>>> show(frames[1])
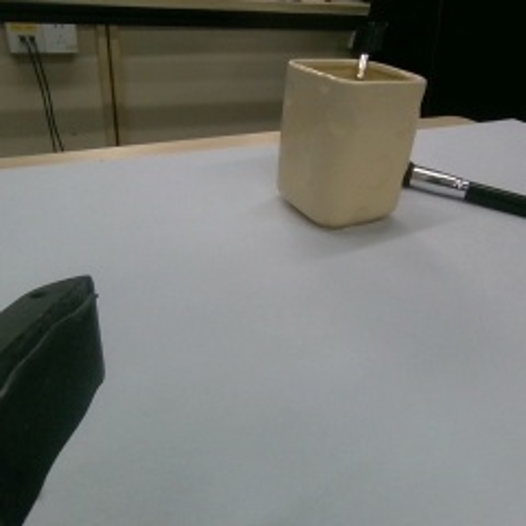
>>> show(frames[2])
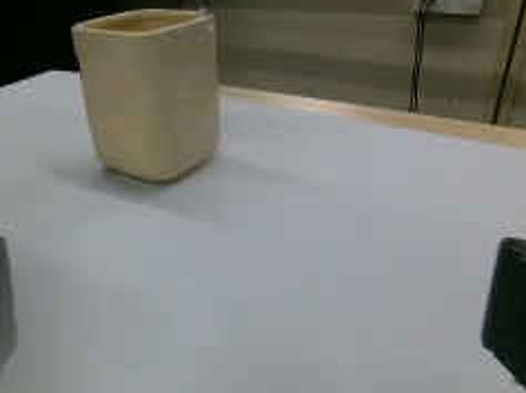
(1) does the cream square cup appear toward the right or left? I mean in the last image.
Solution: left
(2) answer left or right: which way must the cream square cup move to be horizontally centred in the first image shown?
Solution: left
